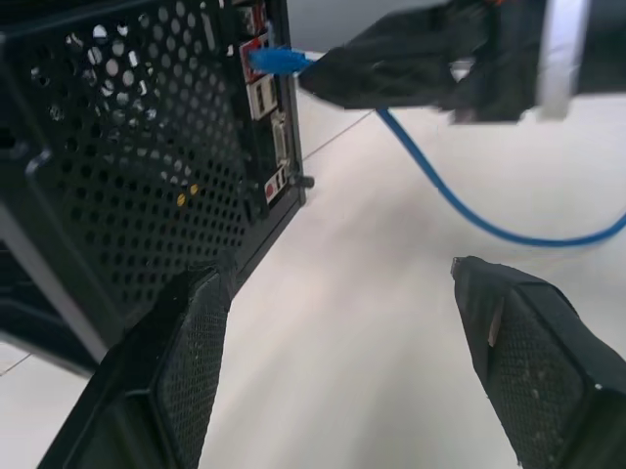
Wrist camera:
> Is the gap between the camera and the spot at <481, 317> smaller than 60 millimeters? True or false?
False.
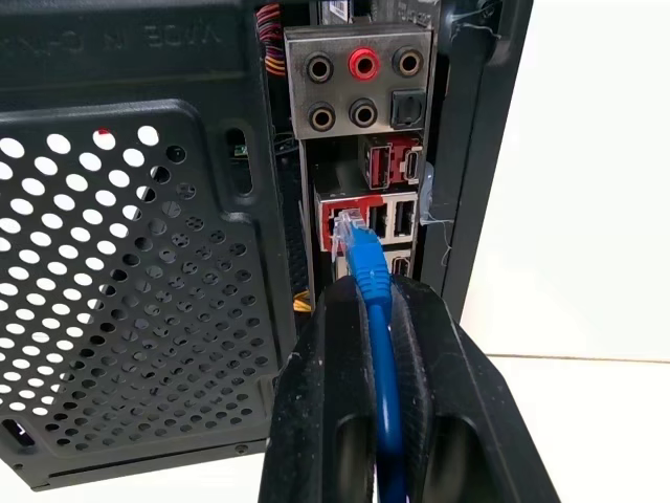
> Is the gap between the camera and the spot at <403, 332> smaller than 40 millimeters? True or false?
False.
